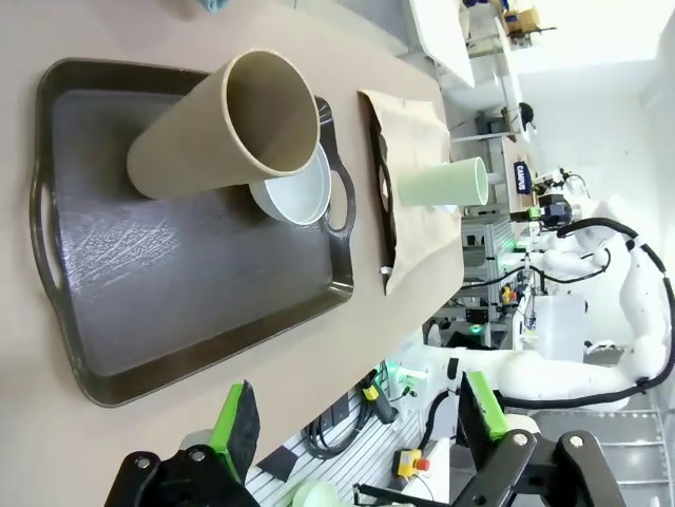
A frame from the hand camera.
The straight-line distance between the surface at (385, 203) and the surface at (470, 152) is 166 inches.
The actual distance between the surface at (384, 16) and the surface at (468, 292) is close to 92 inches.
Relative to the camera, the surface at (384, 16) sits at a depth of 108 inches.
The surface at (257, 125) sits 11 inches from the camera.
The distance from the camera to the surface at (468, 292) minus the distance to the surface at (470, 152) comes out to -75 inches.
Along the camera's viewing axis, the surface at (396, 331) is 28 inches out.
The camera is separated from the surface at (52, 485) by 8 inches.
